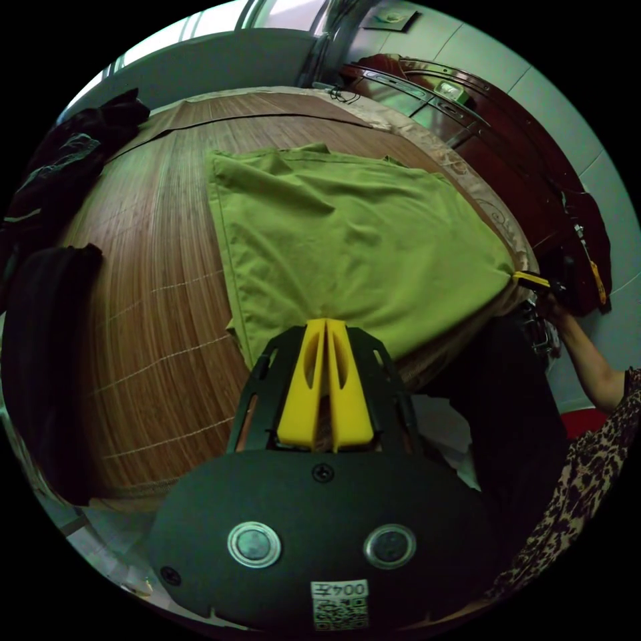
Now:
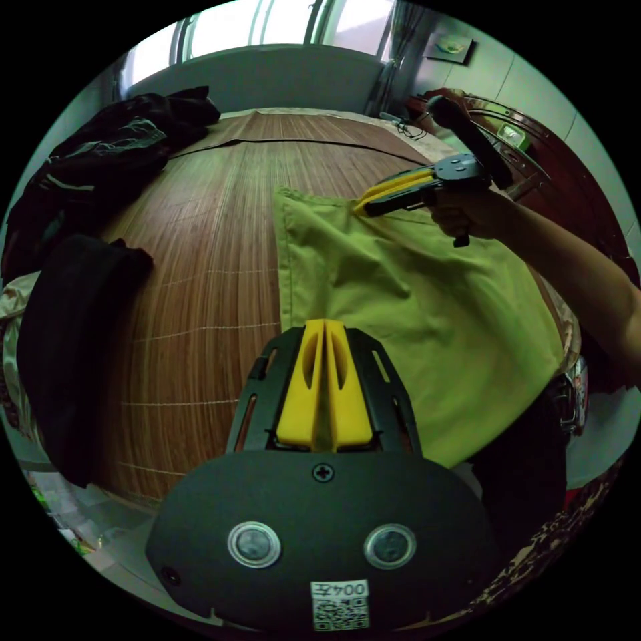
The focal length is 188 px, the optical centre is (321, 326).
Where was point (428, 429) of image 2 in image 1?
[384, 339]
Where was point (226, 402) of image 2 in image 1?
[184, 352]
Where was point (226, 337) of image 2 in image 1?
[175, 294]
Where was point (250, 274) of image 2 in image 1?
[190, 236]
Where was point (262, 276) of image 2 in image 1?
[201, 235]
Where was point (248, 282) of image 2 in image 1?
[189, 243]
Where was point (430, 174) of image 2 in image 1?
moved
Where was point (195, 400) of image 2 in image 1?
[156, 360]
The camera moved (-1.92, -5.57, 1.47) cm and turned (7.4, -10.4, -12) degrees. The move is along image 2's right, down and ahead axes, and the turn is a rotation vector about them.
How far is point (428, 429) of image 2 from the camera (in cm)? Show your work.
Match in image 1: (384, 339)
Lens distortion: too large to triangulate
Estimated depth ≈ 17.2 cm
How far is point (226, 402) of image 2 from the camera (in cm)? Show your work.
Match in image 1: (184, 352)
Lens distortion: too large to triangulate
Estimated depth ≈ 17.0 cm
